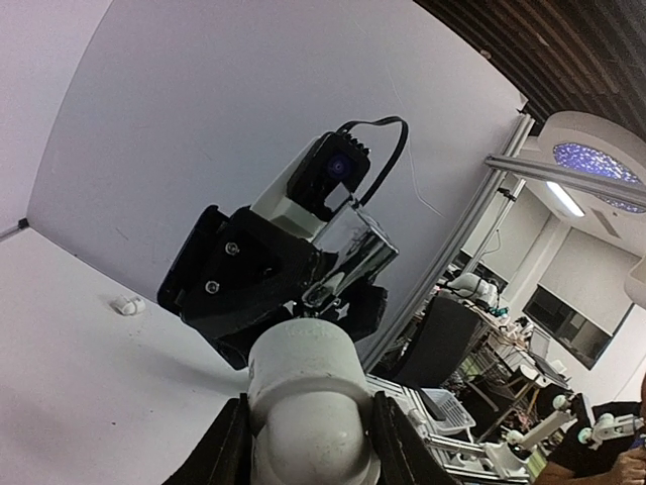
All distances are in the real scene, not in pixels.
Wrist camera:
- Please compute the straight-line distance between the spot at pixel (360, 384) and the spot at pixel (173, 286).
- 125 mm
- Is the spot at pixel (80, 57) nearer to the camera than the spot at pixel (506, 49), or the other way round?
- the spot at pixel (80, 57)
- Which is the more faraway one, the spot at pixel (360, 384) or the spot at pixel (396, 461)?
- the spot at pixel (360, 384)
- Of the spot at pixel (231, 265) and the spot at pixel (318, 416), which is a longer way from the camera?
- the spot at pixel (231, 265)
